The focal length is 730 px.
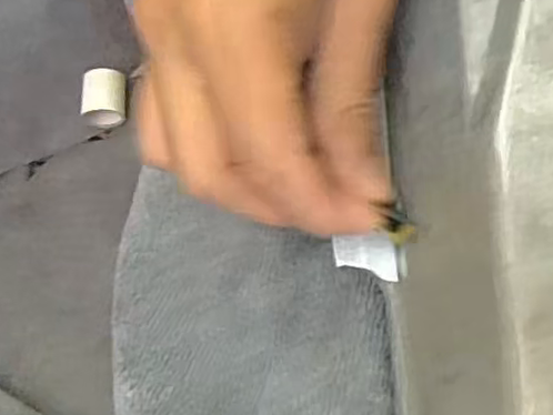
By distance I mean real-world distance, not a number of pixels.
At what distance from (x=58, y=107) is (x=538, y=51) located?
2.302 feet

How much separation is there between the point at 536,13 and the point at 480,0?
19mm

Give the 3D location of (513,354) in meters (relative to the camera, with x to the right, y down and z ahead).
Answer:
(0.057, 0.036, 0.181)

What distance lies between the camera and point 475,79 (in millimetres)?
204

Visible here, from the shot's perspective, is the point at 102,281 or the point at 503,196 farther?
the point at 102,281

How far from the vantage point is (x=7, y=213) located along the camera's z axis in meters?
0.763

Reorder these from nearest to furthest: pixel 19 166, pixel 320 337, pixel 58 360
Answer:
pixel 320 337 < pixel 58 360 < pixel 19 166

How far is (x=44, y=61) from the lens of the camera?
0.844 meters

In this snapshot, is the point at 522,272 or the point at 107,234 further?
the point at 107,234

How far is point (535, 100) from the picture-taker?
0.626ft

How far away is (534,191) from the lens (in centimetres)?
18.6

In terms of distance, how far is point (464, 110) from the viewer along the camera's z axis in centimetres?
20.5

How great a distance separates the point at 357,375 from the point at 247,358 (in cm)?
4.4

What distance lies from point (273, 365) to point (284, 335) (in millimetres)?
12

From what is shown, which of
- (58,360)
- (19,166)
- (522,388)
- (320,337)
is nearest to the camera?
(522,388)

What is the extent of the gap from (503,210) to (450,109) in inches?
1.49

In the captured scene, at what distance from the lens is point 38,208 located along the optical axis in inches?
30.09

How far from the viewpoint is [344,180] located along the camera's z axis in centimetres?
21.7

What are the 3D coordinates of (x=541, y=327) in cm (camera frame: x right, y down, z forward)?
(6.3, 2.9, 17.9)

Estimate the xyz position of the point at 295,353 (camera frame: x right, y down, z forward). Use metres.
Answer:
(0.007, 0.052, 0.261)

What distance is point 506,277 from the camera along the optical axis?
18.5 cm

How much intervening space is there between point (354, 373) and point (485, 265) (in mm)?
70
